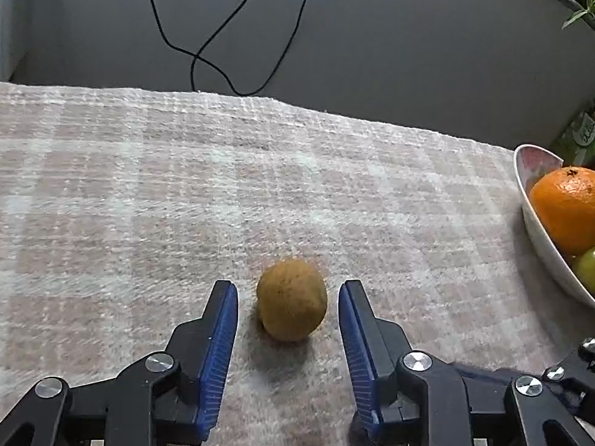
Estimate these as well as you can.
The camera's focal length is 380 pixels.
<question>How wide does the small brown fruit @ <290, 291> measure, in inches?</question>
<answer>Approximately 1.0 inches.</answer>
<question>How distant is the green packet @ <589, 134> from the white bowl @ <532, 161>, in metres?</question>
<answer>Approximately 0.756 metres.</answer>
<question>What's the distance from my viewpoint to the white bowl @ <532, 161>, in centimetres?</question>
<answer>Approximately 27.2 centimetres.</answer>
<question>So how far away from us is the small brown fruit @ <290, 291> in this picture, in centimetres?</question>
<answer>Approximately 13.1 centimetres.</answer>
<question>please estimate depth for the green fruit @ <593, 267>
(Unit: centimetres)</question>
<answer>Approximately 17.5 centimetres.</answer>
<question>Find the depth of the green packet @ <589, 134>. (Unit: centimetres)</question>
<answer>Approximately 74.1 centimetres.</answer>
